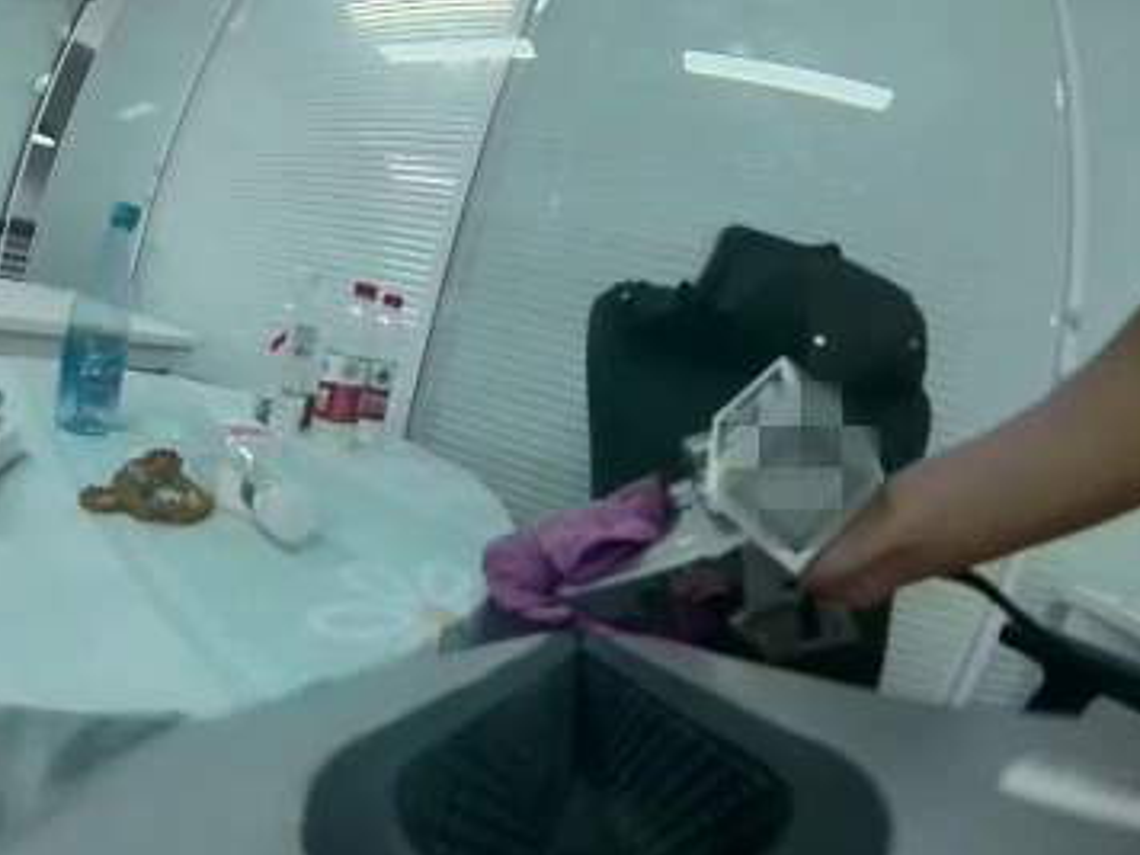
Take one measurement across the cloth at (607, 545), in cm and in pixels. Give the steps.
True size: about 12.1 cm
Opposite edges: (497, 601), (669, 515)
Size in the image = sqrt((669 - 497)^2 + (601 - 515)^2) = 192 px
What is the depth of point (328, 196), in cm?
98.2
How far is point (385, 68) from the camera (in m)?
0.955
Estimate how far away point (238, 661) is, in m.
0.192
